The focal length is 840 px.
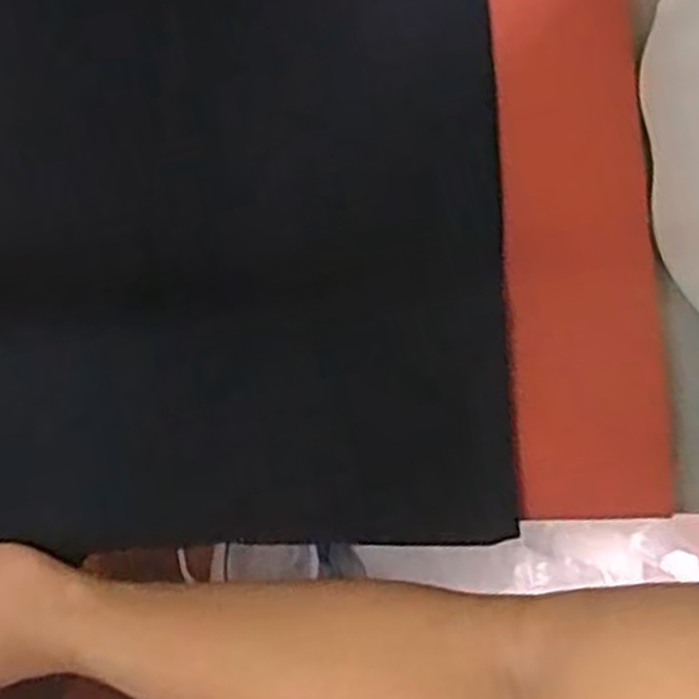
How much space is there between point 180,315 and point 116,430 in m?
0.07

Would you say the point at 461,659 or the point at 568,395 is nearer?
the point at 461,659

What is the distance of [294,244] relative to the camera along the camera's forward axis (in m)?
0.48

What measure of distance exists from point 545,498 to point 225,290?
205mm

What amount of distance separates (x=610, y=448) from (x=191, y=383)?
230 mm

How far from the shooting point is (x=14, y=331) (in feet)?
1.51

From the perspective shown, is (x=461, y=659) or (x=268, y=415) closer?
(x=461, y=659)

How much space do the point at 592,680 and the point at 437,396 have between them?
7.92 inches

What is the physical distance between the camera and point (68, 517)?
47.1cm

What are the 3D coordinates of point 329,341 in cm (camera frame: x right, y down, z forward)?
(-1.3, -0.8, 48.4)

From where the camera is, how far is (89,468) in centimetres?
47.3

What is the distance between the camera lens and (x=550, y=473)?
0.48m

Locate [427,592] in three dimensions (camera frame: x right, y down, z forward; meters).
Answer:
(0.029, 0.094, 0.380)

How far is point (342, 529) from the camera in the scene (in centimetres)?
48.2

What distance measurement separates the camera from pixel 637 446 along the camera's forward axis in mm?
486

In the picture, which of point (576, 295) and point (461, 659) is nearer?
point (461, 659)

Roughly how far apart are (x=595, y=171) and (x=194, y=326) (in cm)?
25.3

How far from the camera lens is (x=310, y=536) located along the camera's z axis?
48.1cm

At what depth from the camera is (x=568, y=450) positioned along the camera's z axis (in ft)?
1.60

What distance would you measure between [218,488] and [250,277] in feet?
0.38

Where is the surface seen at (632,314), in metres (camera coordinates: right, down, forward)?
(0.157, -0.025, 0.497)
